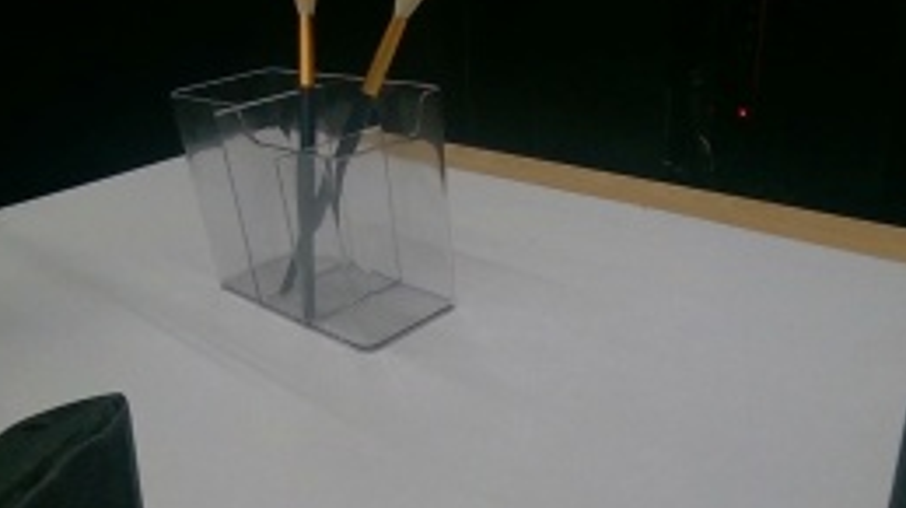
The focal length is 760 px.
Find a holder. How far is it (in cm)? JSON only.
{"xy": [313, 162], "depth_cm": 29.9}
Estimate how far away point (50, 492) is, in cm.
6.6
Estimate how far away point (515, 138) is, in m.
1.629
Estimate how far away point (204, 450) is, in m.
0.283
